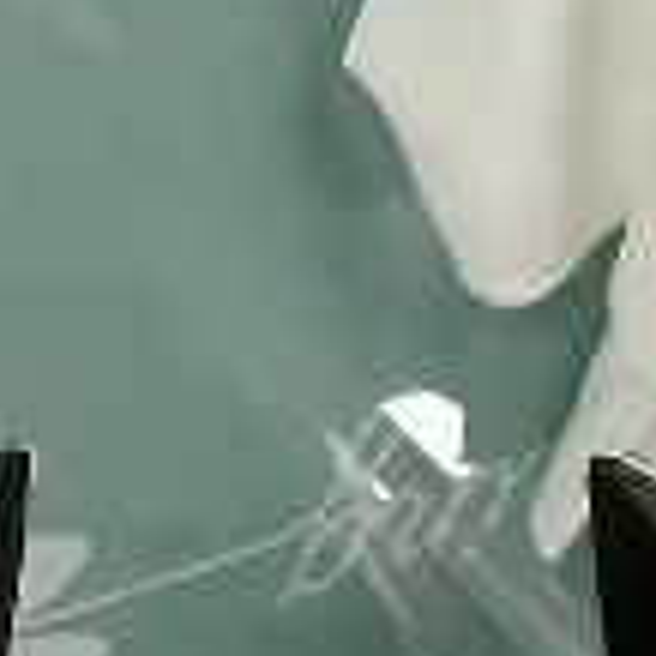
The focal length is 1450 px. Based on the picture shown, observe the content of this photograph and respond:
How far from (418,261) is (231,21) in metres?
0.056

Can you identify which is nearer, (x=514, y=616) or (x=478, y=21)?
(x=478, y=21)

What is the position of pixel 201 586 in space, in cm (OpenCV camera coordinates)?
(-2.2, 4.6, 25.7)

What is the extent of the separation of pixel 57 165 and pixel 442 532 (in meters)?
0.106

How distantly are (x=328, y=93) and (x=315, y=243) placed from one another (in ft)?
0.084

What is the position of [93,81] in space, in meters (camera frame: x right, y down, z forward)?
(-0.035, -0.037, 0.216)

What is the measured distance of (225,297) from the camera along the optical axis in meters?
0.238

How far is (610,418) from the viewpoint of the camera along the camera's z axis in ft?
0.908

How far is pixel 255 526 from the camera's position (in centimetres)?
25.7

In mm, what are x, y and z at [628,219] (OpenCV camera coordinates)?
(56, -20, 267)

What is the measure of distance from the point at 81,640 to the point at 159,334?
5.7 centimetres

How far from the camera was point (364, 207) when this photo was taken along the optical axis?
24.2 cm

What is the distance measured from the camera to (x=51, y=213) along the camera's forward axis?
0.220m

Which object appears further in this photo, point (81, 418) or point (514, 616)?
point (514, 616)

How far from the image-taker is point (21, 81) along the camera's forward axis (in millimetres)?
211

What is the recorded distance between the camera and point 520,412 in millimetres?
273

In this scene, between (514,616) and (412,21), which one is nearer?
(412,21)

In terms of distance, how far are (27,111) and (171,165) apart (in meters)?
0.025

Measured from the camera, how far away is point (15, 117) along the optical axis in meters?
0.213

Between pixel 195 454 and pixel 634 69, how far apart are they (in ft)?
0.336

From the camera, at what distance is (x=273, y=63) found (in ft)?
0.742
